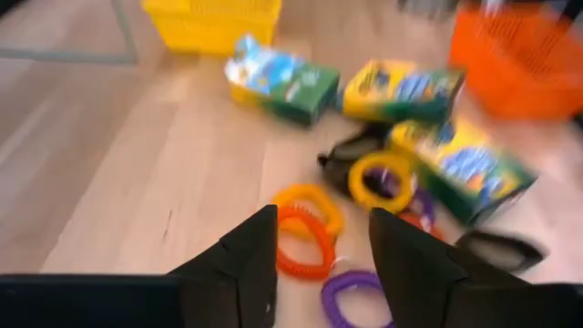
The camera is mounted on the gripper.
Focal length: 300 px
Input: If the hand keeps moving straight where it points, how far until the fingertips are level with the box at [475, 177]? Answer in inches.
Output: 6.9 in
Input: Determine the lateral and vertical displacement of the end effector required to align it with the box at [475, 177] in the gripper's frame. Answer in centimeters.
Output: Right by 17.0 cm / down by 5.4 cm
